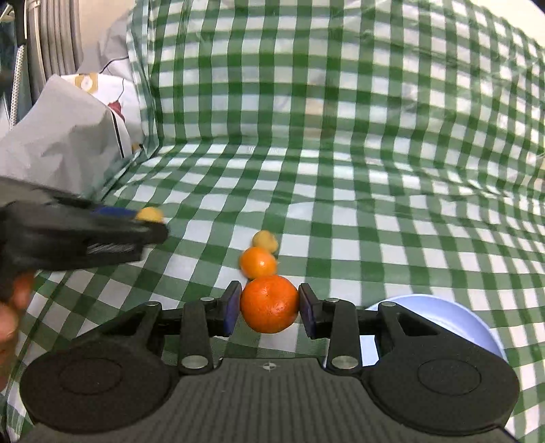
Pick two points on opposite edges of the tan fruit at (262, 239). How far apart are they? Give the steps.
Physical size ≈ 3.1 cm
Edges: (253, 236), (278, 245)
Size in the image = √((278 − 253)² + (245 − 236)²) = 27 px
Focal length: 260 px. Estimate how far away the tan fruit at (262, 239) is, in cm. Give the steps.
Distance = focal length × physical size / size in the image = 260 × 3.1 / 27 = 29.9 cm
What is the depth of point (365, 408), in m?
0.04
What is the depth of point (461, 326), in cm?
19.5
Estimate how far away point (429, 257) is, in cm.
28.1
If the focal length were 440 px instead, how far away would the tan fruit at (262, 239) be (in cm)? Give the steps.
Distance = focal length × physical size / size in the image = 440 × 3.1 / 27 = 50.5 cm
